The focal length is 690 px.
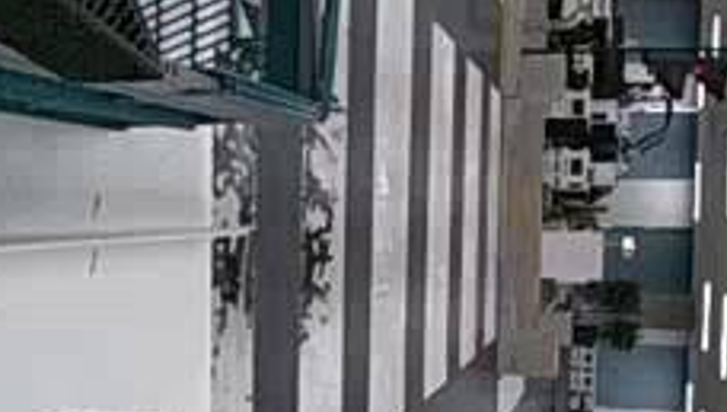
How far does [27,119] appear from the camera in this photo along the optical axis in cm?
43.5

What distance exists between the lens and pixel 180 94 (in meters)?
0.338

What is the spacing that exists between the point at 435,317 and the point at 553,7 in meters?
5.481

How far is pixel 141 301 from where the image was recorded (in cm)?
51.3

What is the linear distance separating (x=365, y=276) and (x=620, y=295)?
11.794 meters

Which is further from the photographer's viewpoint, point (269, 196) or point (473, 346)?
point (473, 346)

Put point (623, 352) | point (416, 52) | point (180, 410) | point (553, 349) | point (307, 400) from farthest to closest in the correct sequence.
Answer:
1. point (623, 352)
2. point (553, 349)
3. point (416, 52)
4. point (307, 400)
5. point (180, 410)

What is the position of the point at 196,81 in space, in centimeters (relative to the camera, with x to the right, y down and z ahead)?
(-7.6, -5.7, 32.6)

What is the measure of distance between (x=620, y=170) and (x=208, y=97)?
10149 mm

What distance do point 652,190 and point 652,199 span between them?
19.0 cm

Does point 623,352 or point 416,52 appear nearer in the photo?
point 416,52

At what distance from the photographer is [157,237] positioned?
0.491 meters

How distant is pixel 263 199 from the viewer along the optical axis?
7.247 feet

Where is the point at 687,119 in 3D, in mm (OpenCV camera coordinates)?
(6293, -1671, 13193)

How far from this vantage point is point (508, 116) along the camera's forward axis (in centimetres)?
651.4

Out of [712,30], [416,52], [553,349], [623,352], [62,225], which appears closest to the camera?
[62,225]

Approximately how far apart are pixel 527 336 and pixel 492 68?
2.527 meters

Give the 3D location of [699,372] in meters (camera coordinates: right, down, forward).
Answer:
(5.942, 2.931, 11.705)

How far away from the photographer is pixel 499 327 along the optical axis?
6.435 meters

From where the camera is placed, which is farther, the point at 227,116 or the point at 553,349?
the point at 553,349

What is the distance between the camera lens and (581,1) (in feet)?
27.136

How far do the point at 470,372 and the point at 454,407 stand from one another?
57.4 cm

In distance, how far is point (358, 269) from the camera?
301.0 centimetres
